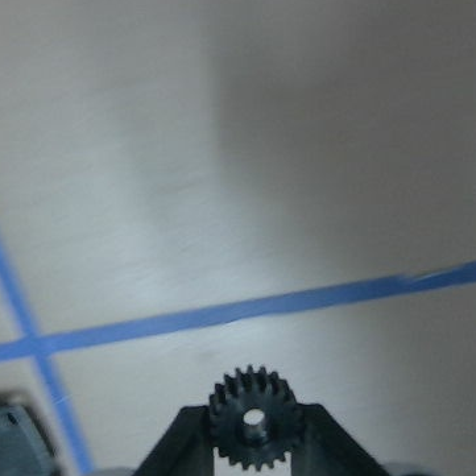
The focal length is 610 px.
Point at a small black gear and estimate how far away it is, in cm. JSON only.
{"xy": [256, 413], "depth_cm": 15.1}
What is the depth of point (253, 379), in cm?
15.0
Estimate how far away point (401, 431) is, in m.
0.290
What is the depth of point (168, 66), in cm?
24.4
